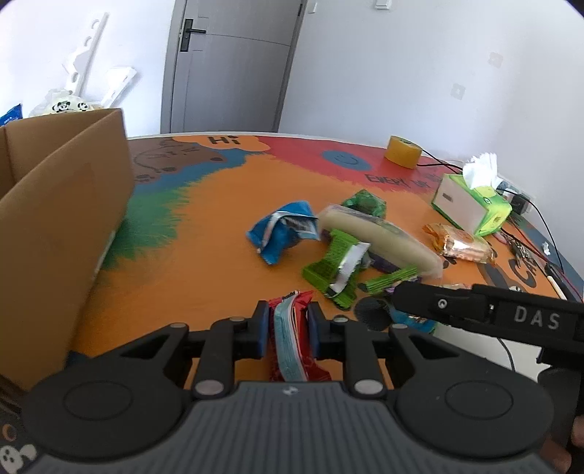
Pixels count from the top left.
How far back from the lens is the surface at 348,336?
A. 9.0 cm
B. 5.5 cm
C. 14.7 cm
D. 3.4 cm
A.
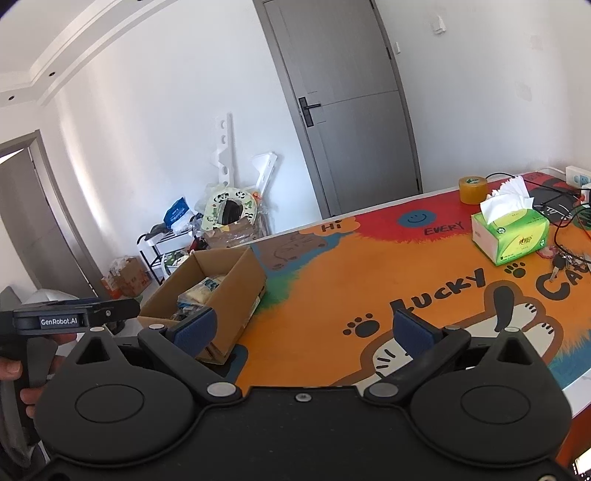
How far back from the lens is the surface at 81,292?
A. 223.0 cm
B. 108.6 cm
A.
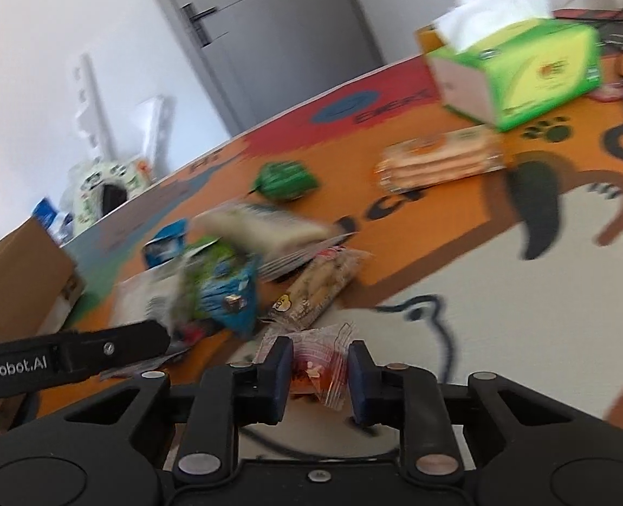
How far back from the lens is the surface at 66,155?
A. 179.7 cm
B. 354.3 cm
A.
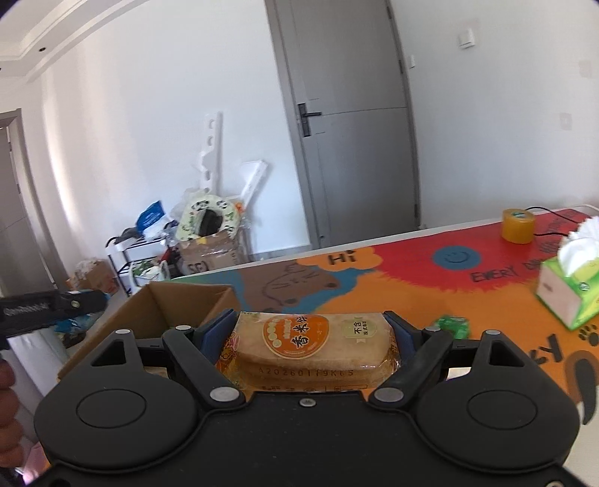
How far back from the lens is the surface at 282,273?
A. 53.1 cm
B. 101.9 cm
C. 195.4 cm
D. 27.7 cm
A.
